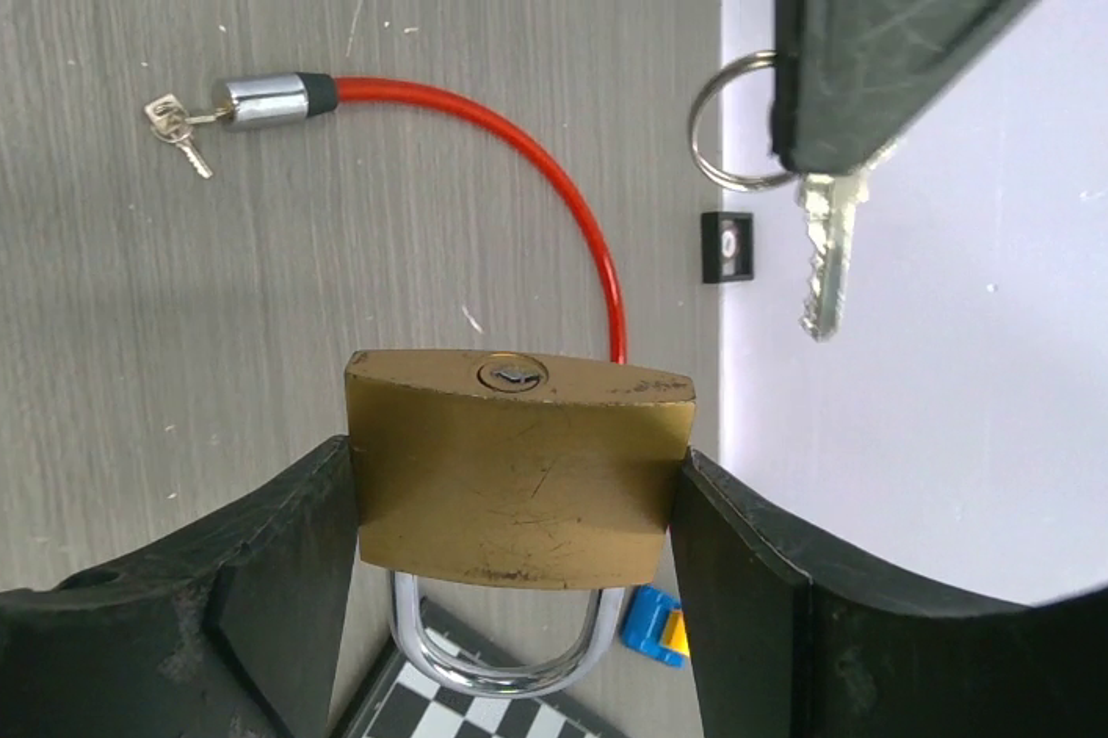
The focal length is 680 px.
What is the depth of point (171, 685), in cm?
6.5
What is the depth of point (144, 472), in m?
0.331
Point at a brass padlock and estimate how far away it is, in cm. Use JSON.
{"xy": [521, 447], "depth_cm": 12.8}
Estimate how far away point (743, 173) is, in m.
0.696
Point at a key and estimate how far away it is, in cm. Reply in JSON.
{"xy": [170, 118], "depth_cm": 32.6}
